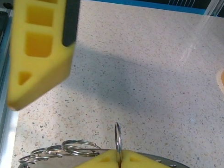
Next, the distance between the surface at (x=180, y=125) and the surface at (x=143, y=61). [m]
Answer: Close to 0.169 m.
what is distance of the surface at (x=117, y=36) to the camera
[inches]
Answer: It's roughly 18.2 in from the lens.
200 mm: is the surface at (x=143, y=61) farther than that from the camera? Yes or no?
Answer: Yes
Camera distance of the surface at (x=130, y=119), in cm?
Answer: Estimated at 29.0 cm.
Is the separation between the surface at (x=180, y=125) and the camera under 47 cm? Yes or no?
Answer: Yes
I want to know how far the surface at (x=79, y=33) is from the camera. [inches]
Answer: Estimated at 17.2 in.
